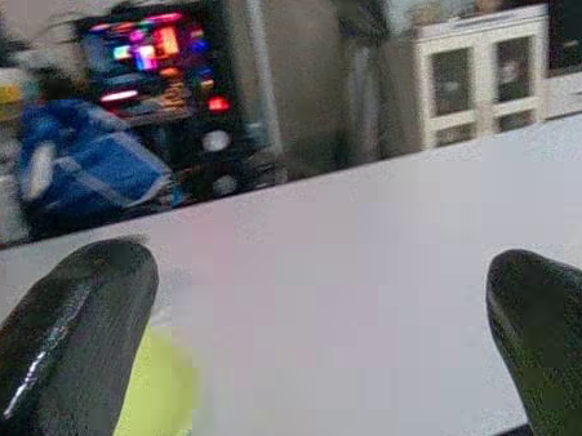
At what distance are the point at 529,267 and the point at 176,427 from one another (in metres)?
0.33

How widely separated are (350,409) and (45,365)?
33.8cm

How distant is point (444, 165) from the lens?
36.11 inches

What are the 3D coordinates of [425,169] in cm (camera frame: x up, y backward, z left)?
(8.4, -91.1, -23.2)

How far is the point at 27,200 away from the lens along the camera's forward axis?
92.8cm

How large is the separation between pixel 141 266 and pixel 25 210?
97.4cm

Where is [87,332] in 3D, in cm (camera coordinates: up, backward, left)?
(-1.5, -7.0, 2.8)

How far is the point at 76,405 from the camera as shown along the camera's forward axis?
0.221 ft

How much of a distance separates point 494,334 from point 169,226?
2.550 feet

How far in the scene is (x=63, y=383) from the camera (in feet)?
0.21

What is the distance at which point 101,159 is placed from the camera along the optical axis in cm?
99.3

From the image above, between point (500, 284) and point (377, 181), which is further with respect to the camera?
point (377, 181)

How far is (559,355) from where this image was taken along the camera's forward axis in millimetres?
79

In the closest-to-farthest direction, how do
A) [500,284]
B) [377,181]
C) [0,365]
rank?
[0,365]
[500,284]
[377,181]

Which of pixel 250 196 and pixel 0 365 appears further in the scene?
pixel 250 196

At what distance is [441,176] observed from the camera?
86.8cm

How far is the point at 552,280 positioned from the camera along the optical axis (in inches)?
3.22

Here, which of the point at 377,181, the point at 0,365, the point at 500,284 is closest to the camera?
the point at 0,365

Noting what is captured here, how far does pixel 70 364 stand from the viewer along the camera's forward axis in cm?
6.5

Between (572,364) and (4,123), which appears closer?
(572,364)

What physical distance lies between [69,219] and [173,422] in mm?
715

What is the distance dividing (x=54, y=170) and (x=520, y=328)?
3.234 feet

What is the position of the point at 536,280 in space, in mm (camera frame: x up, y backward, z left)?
(-10, -86, -40)
